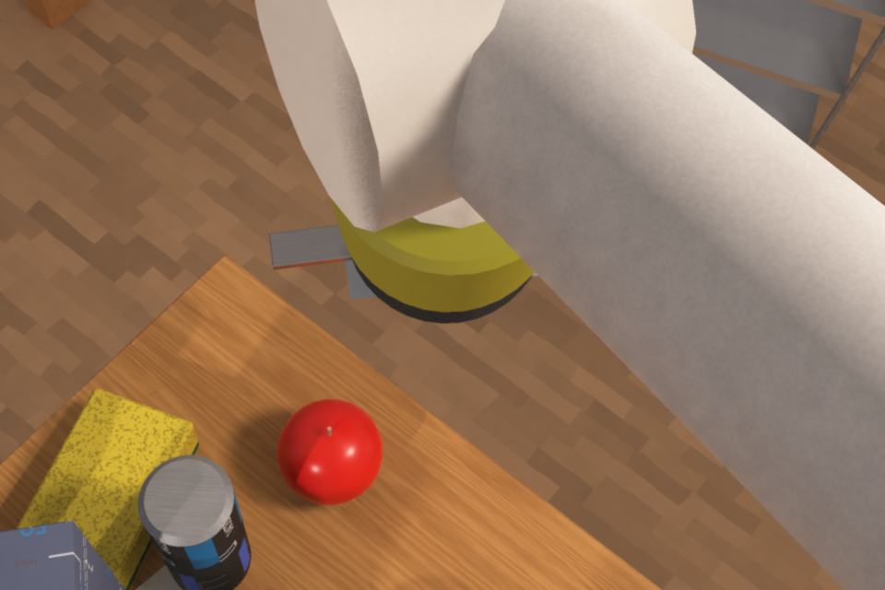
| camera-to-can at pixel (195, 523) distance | 60.0cm. |
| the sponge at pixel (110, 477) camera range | 70.8cm. |
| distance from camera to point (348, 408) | 72.2cm. |
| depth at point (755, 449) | 15.8cm. |
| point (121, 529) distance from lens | 69.2cm. |
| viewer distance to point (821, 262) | 15.4cm. |
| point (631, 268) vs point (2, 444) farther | Point (2, 444). |
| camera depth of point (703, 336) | 16.0cm. |
